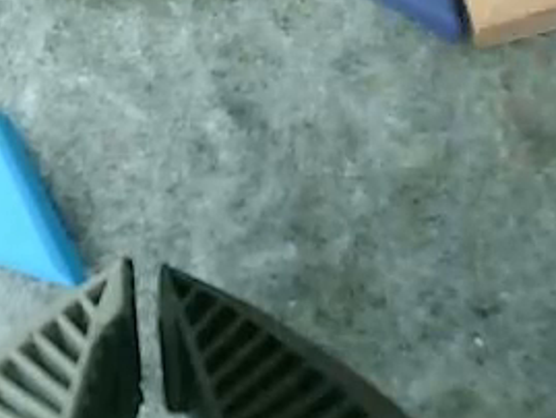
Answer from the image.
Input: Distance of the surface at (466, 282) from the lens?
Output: About 15.2 cm
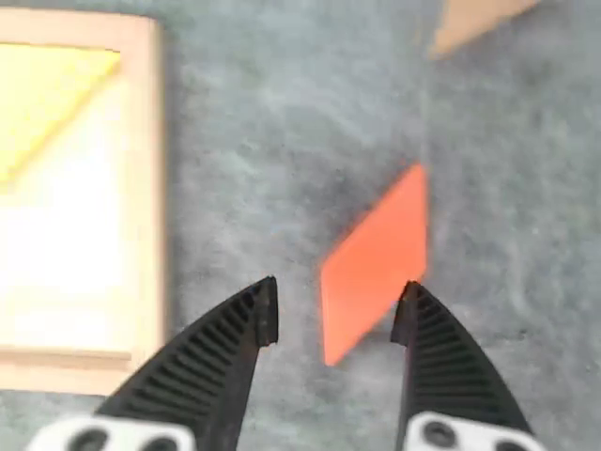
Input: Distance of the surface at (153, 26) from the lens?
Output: About 12.6 cm
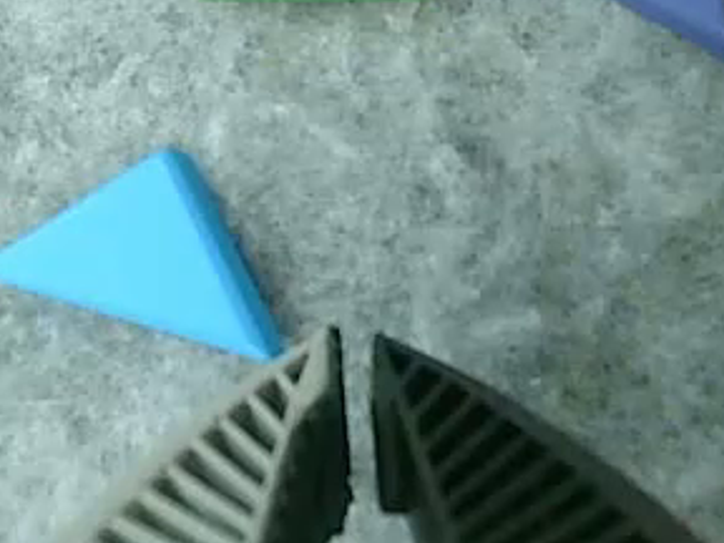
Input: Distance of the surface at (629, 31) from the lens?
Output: About 15.0 cm
